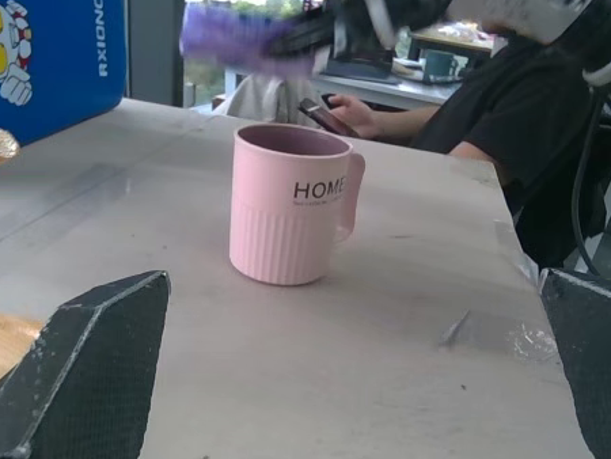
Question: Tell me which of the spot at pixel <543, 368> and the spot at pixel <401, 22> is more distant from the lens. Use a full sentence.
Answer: Checking the spot at pixel <543, 368> against the spot at pixel <401, 22>, the farther from the camera turns out to be the spot at pixel <401, 22>.

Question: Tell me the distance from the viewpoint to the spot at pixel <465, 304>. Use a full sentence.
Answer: Seen from the camera, the spot at pixel <465, 304> lies at a depth of 37.2 cm.

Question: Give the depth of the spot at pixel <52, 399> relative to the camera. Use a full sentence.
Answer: The spot at pixel <52, 399> sits 6.0 cm from the camera.

